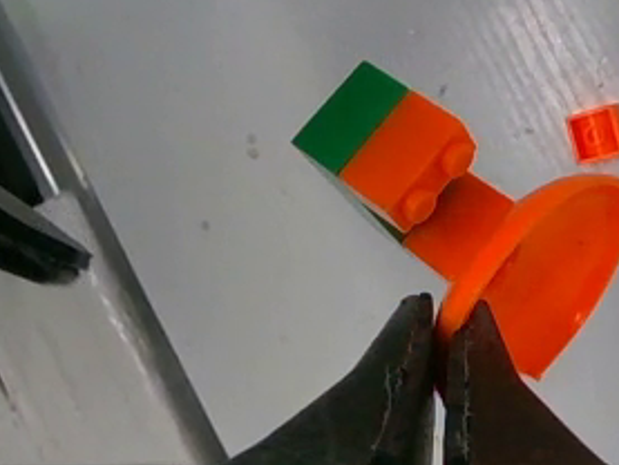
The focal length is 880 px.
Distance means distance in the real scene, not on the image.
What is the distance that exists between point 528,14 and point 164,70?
15.5cm

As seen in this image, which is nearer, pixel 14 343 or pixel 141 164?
pixel 141 164

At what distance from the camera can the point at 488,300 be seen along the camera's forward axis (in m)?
0.14

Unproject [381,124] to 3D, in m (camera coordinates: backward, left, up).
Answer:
(-0.119, -0.010, 0.015)

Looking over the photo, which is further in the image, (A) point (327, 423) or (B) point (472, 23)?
(B) point (472, 23)

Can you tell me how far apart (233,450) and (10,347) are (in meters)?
0.13

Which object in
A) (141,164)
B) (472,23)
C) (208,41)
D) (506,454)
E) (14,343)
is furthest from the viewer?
(14,343)

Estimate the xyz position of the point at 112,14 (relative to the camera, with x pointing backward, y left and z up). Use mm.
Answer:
(-375, 78, 89)

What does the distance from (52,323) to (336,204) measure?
16.1 cm

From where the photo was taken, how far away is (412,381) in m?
0.10

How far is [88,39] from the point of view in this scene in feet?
1.26

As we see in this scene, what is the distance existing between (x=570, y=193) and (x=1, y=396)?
0.38 meters

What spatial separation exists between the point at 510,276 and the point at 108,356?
0.941 ft

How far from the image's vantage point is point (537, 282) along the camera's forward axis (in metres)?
0.15

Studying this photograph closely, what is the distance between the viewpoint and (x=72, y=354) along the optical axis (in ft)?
1.36

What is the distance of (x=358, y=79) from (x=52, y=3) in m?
0.30

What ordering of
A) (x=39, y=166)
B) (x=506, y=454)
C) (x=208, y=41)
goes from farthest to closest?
(x=39, y=166), (x=208, y=41), (x=506, y=454)

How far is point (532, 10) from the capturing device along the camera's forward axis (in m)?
0.27

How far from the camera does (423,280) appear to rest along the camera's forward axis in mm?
311

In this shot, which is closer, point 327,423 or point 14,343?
point 327,423

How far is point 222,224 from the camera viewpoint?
0.36m

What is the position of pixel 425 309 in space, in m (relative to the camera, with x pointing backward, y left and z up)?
(-0.137, -0.018, -0.012)

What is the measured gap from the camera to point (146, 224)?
383mm
